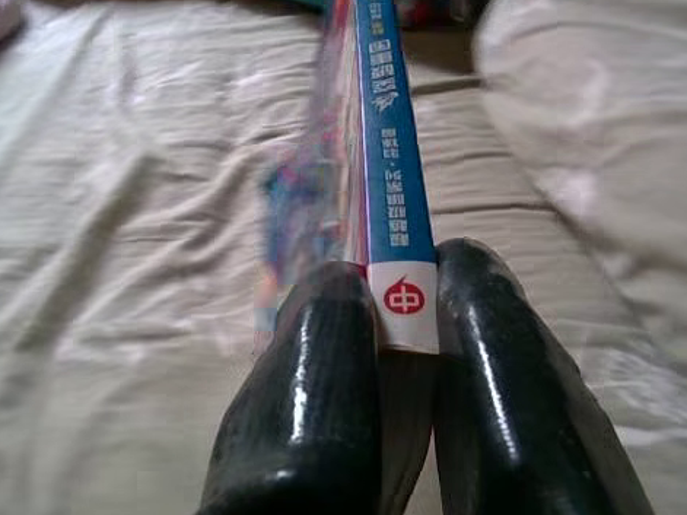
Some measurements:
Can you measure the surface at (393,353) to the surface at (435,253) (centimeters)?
2.0
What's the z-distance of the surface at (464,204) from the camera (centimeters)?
47.5
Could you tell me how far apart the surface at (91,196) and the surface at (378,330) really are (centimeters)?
52.3
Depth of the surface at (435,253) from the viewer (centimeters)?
9.1
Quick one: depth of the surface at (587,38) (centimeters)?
45.3
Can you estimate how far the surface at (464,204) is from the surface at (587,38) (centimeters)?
16.4
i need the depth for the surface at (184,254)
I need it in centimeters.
46.5
